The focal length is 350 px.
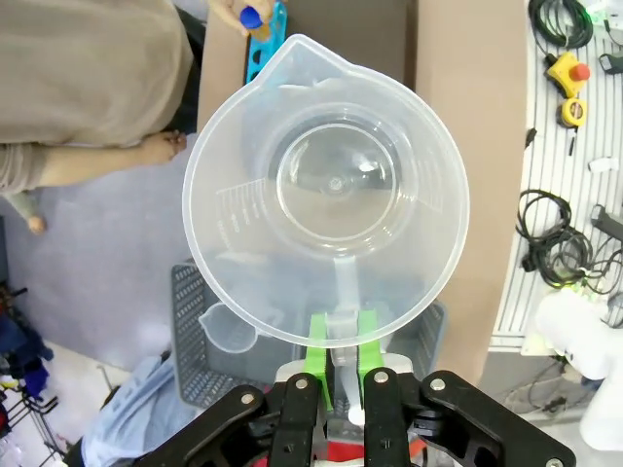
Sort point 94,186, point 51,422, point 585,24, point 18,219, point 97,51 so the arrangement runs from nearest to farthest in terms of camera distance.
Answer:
point 97,51 < point 585,24 < point 94,186 < point 18,219 < point 51,422

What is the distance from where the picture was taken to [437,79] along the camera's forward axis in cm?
54.0

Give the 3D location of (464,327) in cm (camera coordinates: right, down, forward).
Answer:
(29.1, 17.3, 63.4)

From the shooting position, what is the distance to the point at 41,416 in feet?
7.461

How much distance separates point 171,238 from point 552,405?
2.302 metres

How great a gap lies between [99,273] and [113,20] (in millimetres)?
1751

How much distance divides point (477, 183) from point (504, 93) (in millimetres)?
172

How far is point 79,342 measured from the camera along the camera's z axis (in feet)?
6.466

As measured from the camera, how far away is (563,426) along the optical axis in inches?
59.73

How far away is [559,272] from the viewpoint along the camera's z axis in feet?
2.247

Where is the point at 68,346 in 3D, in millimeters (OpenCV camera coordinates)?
(-1757, 769, 2007)

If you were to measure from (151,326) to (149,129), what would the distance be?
1.492m

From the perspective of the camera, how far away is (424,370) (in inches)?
21.90

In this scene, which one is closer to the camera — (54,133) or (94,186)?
(54,133)

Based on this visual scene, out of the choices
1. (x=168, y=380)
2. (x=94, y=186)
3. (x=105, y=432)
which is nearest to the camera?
(x=105, y=432)

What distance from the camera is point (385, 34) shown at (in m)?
0.528

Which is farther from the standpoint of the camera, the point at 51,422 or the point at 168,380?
the point at 51,422

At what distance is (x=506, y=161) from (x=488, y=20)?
26.4 cm

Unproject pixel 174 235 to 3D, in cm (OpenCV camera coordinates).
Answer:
(-70.0, -1.4, 167.0)

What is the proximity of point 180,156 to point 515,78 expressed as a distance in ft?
4.786

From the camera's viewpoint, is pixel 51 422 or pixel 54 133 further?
pixel 51 422

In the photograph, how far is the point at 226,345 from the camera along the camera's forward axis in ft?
1.925

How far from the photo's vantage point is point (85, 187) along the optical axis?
5.558 ft
